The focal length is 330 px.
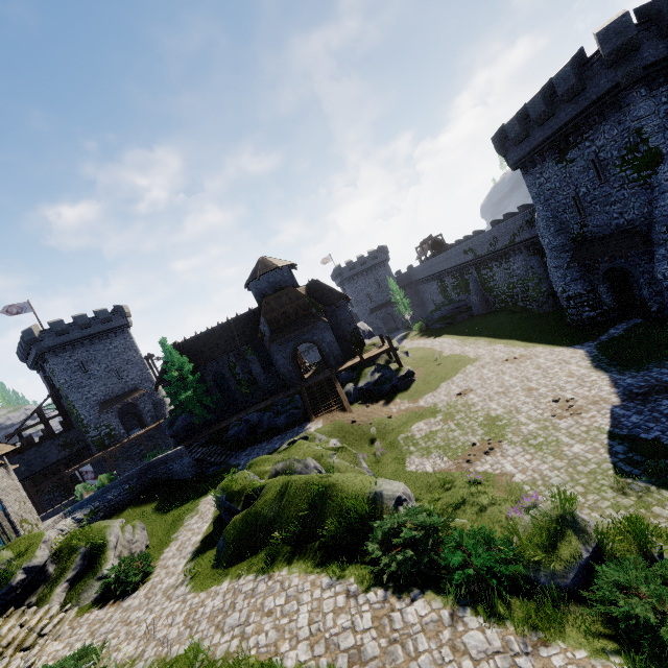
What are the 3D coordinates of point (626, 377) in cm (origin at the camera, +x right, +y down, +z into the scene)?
(1502, 222, 1714)

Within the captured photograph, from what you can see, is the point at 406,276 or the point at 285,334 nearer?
the point at 285,334

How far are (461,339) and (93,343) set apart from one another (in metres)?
47.0

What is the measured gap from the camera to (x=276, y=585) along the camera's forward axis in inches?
376

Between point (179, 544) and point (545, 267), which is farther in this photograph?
point (545, 267)

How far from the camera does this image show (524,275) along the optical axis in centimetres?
3762

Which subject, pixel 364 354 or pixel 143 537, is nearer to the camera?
pixel 143 537

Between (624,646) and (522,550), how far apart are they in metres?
2.34

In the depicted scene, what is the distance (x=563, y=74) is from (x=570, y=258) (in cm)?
1209

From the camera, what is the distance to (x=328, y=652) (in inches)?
286

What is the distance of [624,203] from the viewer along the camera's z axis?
20953 millimetres

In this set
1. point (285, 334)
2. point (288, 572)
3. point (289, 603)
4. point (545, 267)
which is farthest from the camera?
point (545, 267)

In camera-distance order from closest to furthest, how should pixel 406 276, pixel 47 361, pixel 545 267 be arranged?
1. pixel 545 267
2. pixel 47 361
3. pixel 406 276

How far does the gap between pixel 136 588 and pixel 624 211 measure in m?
32.8

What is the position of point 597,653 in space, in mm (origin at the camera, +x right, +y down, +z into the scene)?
(4559, 5534, 5777)

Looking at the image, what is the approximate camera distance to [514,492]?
42.3 feet

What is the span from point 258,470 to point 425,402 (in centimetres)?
1314

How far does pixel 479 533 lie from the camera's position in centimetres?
859

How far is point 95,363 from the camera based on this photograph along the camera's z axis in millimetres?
43812

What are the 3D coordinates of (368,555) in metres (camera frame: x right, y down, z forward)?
(0.99, 6.28, 9.46)

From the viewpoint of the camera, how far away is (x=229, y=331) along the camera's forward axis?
3584 cm

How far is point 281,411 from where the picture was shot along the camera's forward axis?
28516 mm

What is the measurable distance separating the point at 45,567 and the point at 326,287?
2912 cm
